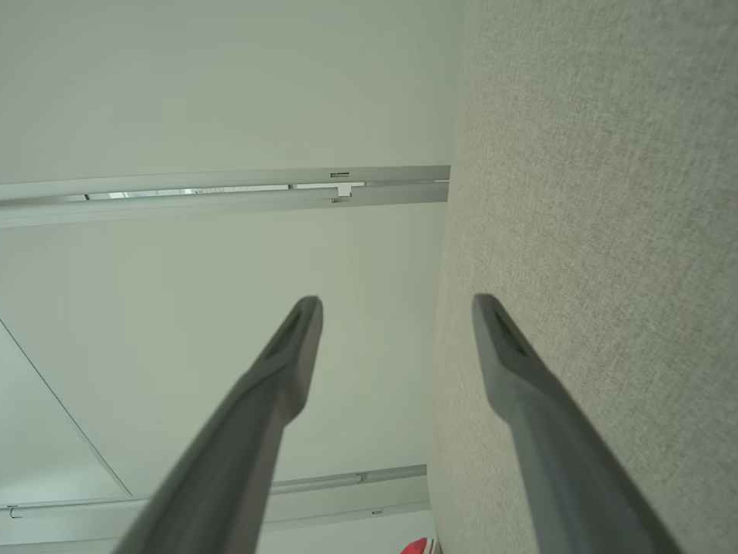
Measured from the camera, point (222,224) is 74.5 cm away.
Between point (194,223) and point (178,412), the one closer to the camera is point (194,223).
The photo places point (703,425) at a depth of 12.2 cm.
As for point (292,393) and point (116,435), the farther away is point (116,435).
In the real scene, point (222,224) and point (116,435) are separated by 72.2 cm, point to point.
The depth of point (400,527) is 114.7 cm.
